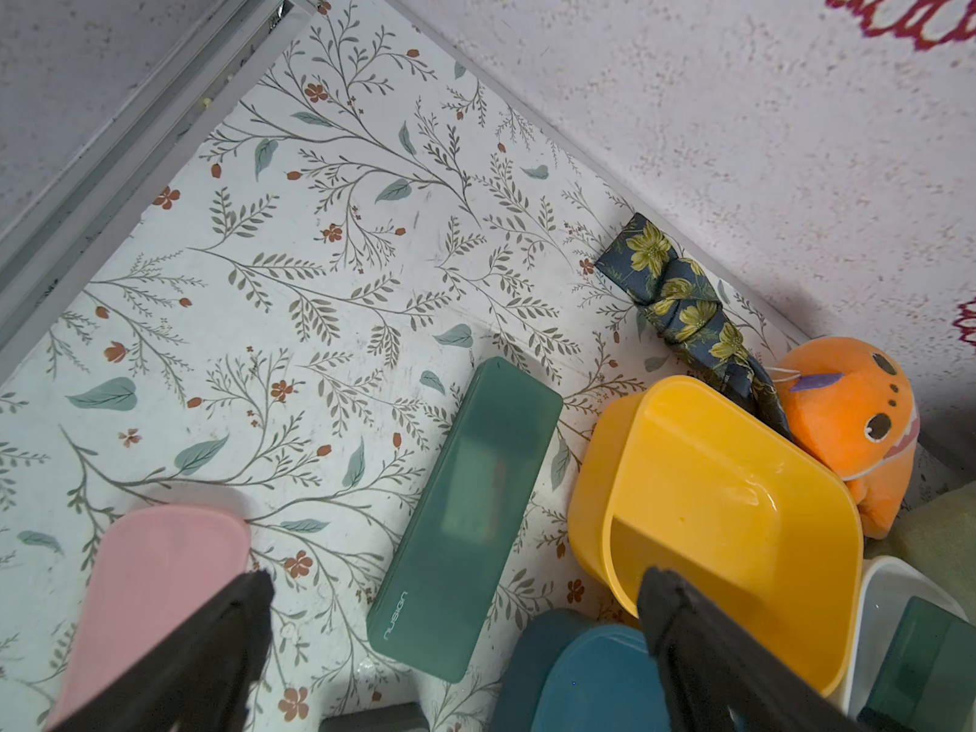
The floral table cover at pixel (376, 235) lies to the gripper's left.
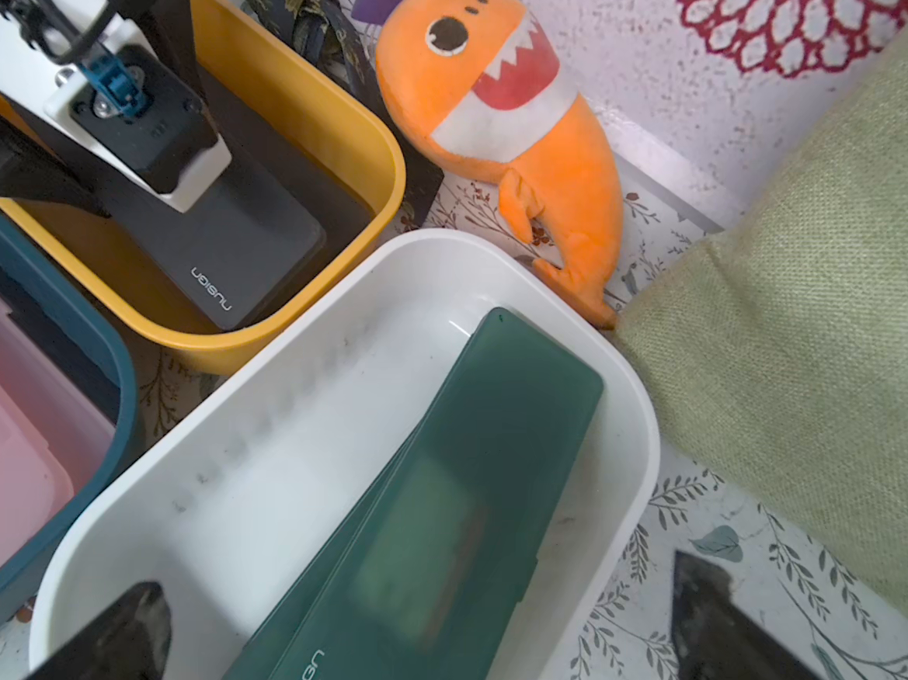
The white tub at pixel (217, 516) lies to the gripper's left.
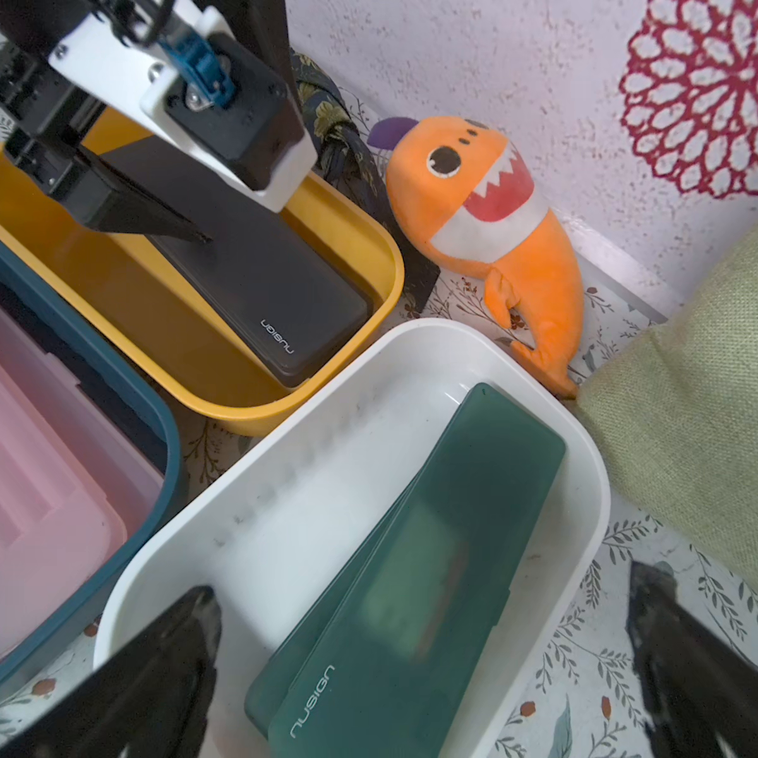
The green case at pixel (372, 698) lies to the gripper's left.
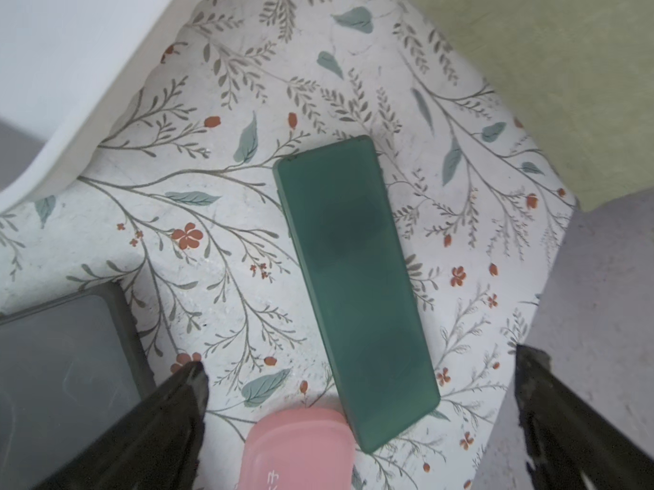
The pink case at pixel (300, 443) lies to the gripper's left.
